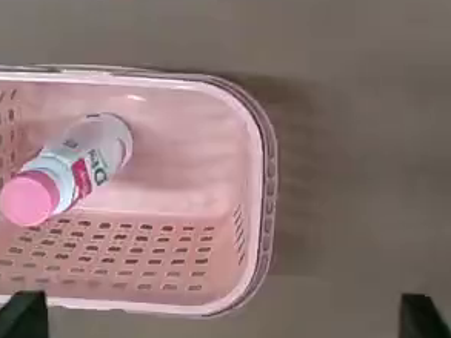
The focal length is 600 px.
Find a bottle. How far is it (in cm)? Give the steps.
Position in the image: (74, 165)
Endpoints: (46, 145), (84, 195)
Apparent span = √((84 − 46)² + (195 − 145)²) = 63 px
Real span ≈ 5.1 cm
Depth = focal length × real span ÷ apparent span = 600 × 5.1 ÷ 63 = 48.6 cm
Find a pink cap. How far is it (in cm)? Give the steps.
Position in the image: (30, 195)
Endpoints: (8, 220), (50, 177)
Apparent span = √((50 − 8)² + (220 − 177)²) = 60 px
Real span ≈ 4.3 cm
Depth = focal length × real span ÷ apparent span = 600 × 4.3 ÷ 60 = 43.0 cm
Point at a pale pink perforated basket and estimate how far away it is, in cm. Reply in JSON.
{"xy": [170, 238], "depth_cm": 60.5}
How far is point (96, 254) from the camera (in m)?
0.57
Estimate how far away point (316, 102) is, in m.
0.63
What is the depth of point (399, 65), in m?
0.62
